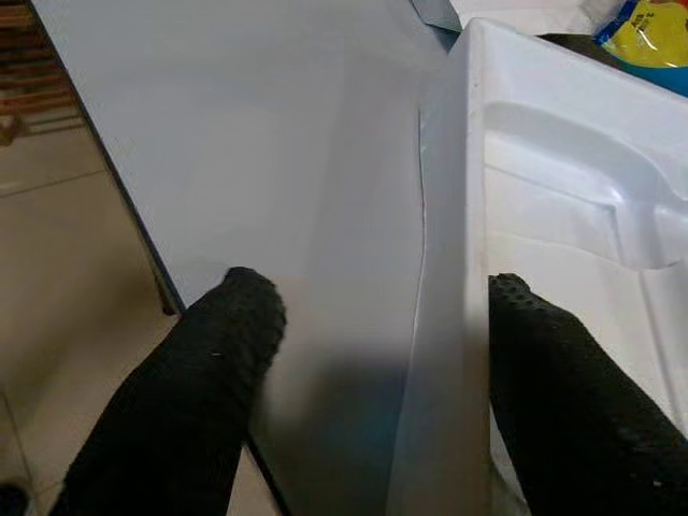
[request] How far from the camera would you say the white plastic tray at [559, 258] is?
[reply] 148 millimeters
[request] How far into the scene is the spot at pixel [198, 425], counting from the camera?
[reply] 60 millimeters
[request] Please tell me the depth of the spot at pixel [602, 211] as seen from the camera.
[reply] 163 millimeters
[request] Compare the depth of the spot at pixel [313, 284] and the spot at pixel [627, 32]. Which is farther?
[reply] the spot at pixel [627, 32]
